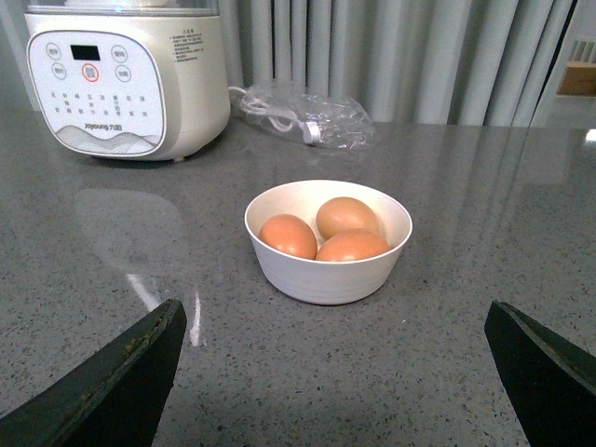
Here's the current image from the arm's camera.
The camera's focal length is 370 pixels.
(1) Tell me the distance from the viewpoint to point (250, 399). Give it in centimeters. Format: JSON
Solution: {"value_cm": 19.2}
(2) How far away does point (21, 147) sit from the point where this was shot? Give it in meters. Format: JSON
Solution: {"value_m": 0.515}
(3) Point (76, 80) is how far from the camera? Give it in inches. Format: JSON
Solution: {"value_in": 15.4}
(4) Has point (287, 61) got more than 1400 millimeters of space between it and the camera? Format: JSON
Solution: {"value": false}
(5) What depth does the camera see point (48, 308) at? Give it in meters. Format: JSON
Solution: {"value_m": 0.245}
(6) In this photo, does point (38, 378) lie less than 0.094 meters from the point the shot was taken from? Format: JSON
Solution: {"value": false}
